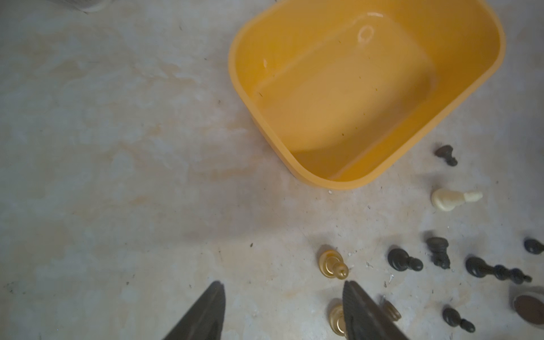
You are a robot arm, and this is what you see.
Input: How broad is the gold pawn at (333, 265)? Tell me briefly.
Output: The real-world width of the gold pawn at (333, 265) is close to 24 millimetres.
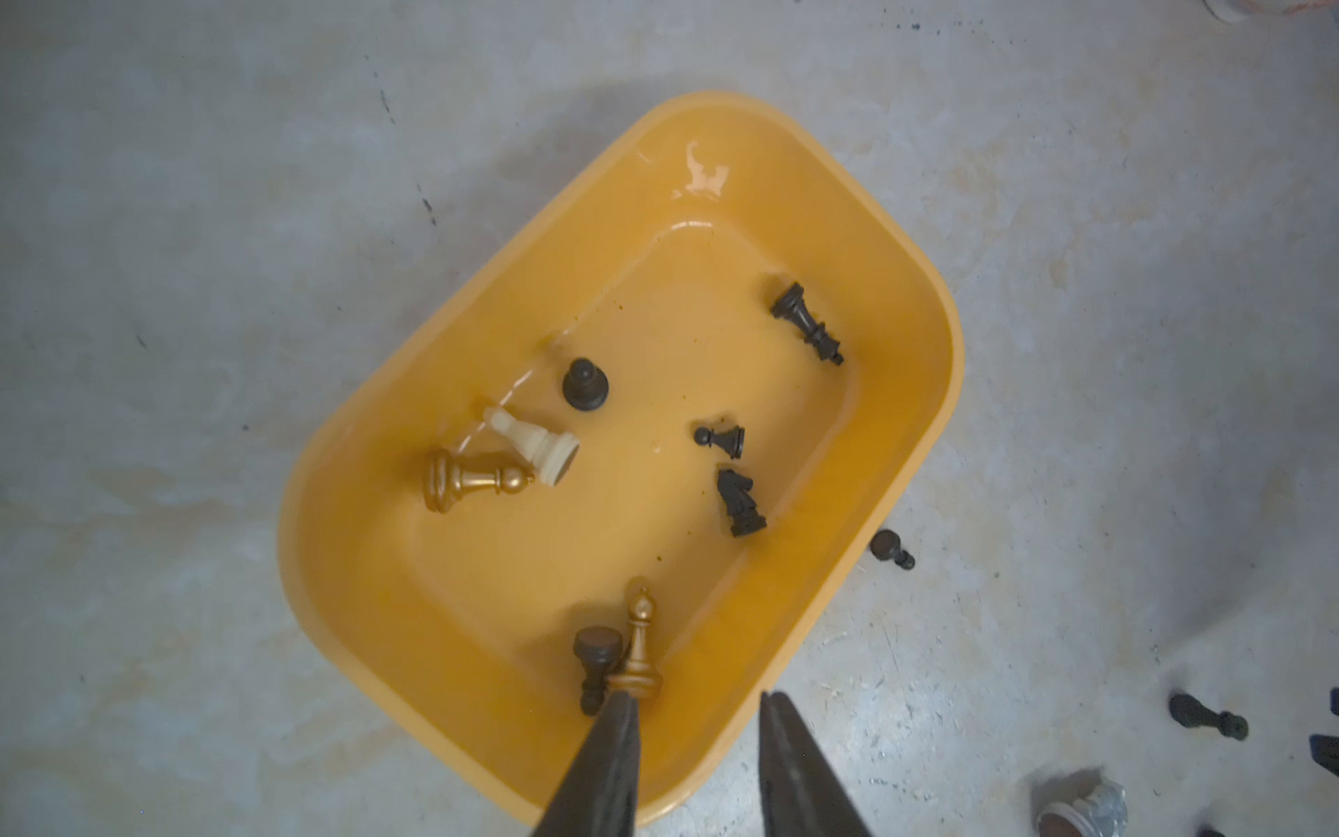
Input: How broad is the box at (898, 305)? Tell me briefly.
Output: The real-world width of the box at (898, 305) is close to 164 millimetres.
